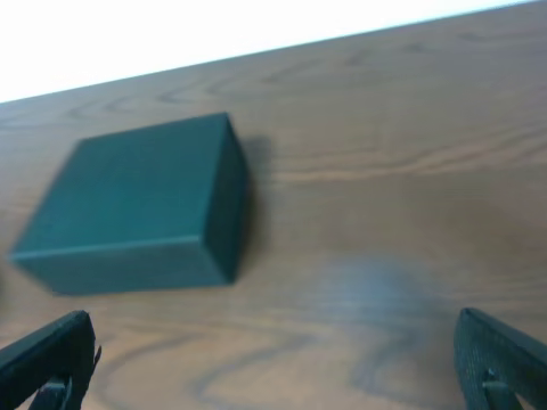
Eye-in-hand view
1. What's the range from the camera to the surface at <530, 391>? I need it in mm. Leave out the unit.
65
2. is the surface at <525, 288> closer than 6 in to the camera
no
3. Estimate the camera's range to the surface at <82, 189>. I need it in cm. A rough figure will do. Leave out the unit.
39
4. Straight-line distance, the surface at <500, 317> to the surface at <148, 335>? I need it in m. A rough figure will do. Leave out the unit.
0.31
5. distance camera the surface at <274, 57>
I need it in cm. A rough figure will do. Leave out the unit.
65
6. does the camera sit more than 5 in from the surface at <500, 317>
yes
